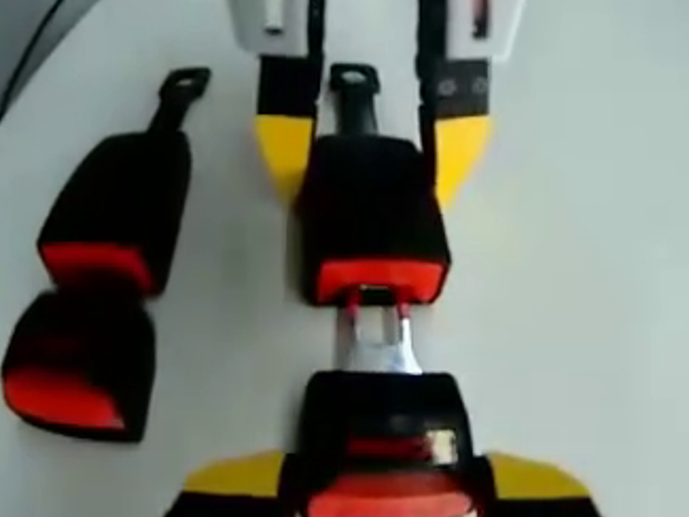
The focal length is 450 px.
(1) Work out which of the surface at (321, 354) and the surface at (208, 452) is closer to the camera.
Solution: surface at (208, 452)
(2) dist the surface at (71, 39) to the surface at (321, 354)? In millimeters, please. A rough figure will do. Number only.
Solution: 317
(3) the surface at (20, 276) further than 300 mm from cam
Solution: no
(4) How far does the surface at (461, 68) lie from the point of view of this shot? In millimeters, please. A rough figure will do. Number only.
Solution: 137
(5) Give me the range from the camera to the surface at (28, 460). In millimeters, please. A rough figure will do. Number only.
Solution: 119
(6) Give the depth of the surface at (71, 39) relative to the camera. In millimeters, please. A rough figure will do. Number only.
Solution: 274
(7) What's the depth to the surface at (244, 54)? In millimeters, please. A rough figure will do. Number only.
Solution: 260
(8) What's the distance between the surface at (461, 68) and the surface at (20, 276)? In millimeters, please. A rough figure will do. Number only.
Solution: 196
